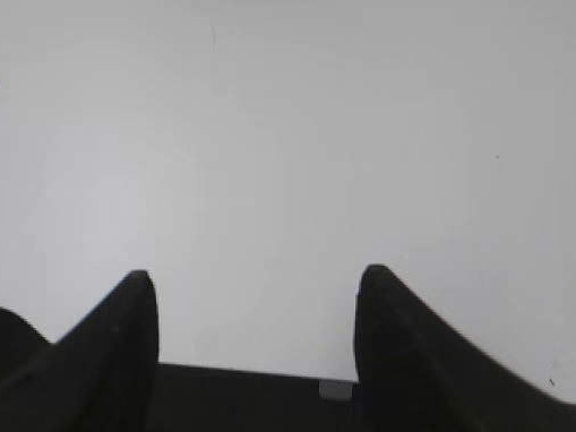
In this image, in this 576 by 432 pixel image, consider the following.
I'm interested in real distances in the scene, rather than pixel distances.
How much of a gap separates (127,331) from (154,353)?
23mm

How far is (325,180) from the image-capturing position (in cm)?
37.3

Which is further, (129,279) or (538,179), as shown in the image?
(538,179)

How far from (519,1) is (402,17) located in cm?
9.2

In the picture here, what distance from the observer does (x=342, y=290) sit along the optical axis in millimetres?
350

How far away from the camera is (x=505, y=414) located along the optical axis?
71 mm

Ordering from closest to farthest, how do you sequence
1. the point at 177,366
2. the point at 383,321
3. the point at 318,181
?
the point at 383,321 < the point at 177,366 < the point at 318,181

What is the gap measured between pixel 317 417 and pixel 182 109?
218 millimetres

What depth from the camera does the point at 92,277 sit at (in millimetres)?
343

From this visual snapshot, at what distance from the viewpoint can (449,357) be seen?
0.279ft

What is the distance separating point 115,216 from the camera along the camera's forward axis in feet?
1.168

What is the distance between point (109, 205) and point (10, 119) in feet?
0.312

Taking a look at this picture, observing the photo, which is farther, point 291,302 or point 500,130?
point 500,130

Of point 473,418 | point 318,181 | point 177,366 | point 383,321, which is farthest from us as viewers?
point 318,181

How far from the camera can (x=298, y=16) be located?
1.351 ft

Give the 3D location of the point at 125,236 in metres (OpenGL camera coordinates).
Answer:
(-0.104, -0.013, -0.352)

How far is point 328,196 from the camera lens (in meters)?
0.369

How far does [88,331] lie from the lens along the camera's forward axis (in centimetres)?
9.1

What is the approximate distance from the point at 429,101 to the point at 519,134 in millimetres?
65

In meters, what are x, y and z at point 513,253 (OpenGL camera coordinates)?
(0.144, -0.024, -0.365)

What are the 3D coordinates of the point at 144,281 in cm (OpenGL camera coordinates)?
(-2.9, -1.3, -11.0)

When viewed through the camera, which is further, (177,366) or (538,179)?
(538,179)

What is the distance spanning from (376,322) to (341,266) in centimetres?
24.9
